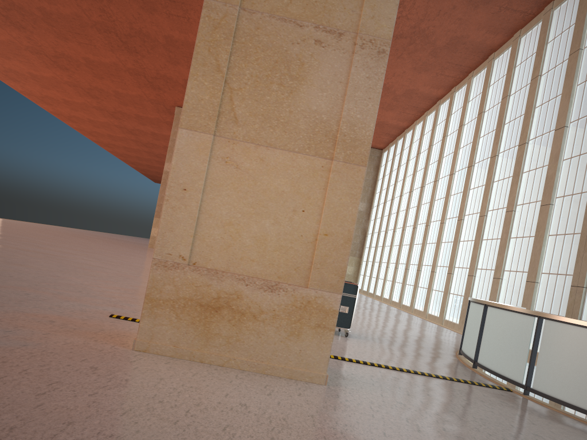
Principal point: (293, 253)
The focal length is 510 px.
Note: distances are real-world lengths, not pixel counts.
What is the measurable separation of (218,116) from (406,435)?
5.37m

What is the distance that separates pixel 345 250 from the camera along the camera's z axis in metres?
8.04

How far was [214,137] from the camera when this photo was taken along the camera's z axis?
7958 millimetres

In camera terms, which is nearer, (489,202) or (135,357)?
(135,357)

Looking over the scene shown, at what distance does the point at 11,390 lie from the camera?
16.8ft

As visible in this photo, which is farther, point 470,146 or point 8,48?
point 8,48

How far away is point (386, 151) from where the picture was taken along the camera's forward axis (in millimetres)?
60894

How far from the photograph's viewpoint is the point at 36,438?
4153 mm

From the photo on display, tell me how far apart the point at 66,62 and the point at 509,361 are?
5442cm

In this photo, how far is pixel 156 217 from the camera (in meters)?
61.1

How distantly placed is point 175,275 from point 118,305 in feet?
15.8

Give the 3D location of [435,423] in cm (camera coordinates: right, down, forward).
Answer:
(197, 236, 704)

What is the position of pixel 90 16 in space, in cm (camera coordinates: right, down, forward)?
(-1565, -1831, 3919)

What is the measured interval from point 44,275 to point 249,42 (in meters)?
10.2

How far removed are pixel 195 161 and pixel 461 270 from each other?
2615cm

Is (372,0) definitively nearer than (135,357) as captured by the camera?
No

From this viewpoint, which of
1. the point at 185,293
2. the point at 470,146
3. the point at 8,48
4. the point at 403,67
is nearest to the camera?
the point at 185,293

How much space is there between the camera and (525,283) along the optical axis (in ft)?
75.5

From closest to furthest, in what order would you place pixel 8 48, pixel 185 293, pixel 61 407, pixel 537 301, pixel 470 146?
pixel 61 407
pixel 185 293
pixel 537 301
pixel 470 146
pixel 8 48

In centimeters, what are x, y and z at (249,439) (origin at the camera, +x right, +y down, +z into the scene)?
(-44, 186, 506)

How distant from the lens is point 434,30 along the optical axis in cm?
3101

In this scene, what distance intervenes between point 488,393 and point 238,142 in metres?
6.86

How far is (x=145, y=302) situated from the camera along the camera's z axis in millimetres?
7857
